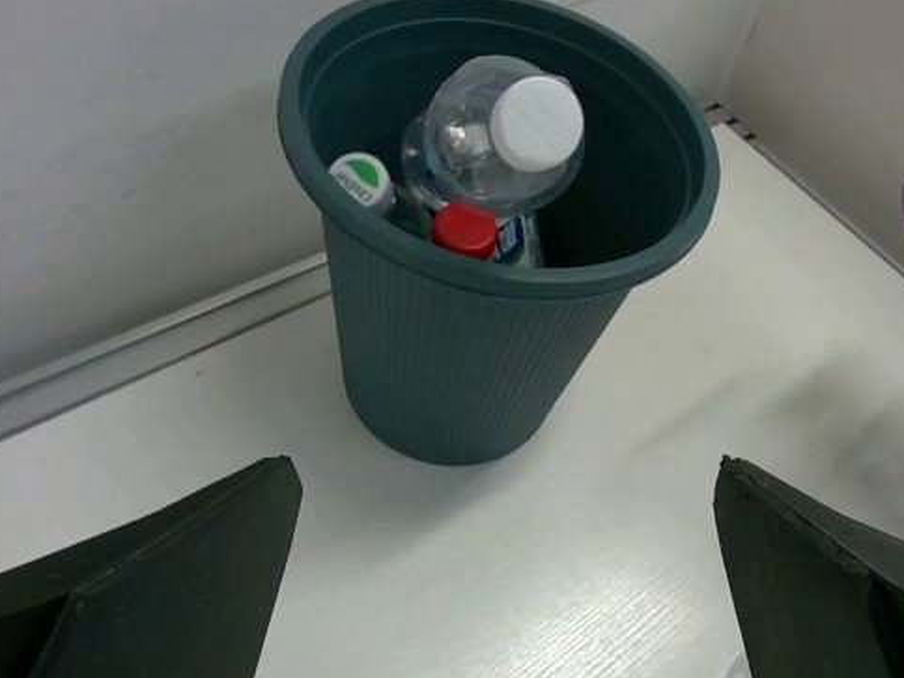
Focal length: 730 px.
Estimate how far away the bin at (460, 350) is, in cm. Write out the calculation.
Real size ~ 21.5 cm
Edge pixels: (327, 255), (715, 155)
Apparent size = sqrt((715 - 327)**2 + (255 - 155)**2) = 401 px
Depth = focal length * real size / apparent size = 730 * 21.5 / 401 = 39.1 cm
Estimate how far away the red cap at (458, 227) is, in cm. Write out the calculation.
Real size ~ 3.1 cm
Edge pixels: (433, 221), (496, 238)
Apparent size = sqrt((496 - 433)**2 + (238 - 221)**2) = 65 px
Depth = focal length * real size / apparent size = 730 * 3.1 / 65 = 34.8 cm
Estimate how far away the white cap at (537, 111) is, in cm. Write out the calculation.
Real size ~ 3.2 cm
Edge pixels: (537, 77), (537, 170)
Apparent size = 170 - 77 = 93 px
Depth = focal length * real size / apparent size = 730 * 3.2 / 93 = 25.1 cm
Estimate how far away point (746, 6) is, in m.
0.81
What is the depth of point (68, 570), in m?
0.09
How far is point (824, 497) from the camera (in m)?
0.59
